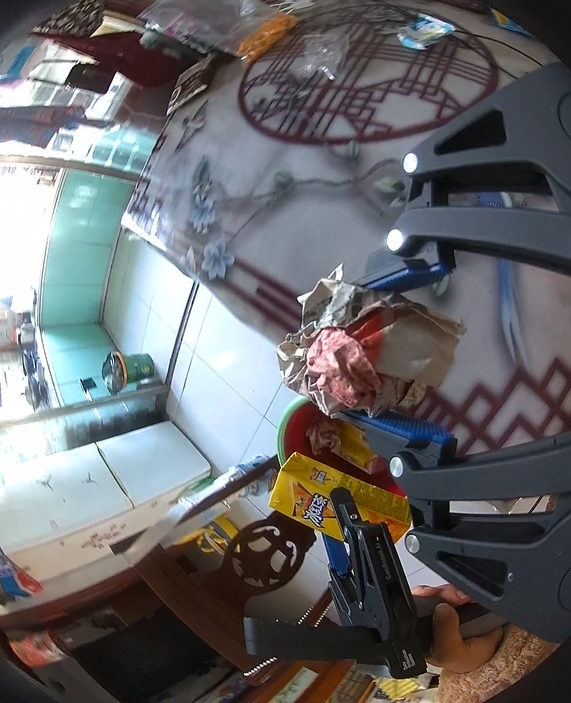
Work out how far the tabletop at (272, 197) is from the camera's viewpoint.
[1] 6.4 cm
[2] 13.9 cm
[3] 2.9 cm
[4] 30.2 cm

4

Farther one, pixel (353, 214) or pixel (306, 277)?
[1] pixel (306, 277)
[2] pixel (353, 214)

1

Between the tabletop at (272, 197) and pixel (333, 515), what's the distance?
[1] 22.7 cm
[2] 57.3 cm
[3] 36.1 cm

3

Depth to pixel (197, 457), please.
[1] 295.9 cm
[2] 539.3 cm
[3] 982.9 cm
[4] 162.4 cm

4

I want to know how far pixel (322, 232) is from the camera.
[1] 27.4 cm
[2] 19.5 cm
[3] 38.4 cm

1

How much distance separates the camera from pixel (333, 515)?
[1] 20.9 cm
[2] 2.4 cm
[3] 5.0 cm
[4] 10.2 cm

1

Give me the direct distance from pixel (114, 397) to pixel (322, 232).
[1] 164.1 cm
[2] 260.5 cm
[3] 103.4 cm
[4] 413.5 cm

1

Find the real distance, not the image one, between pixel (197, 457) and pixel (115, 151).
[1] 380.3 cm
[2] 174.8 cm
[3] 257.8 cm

2

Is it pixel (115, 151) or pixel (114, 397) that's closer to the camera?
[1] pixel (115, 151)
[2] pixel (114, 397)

1

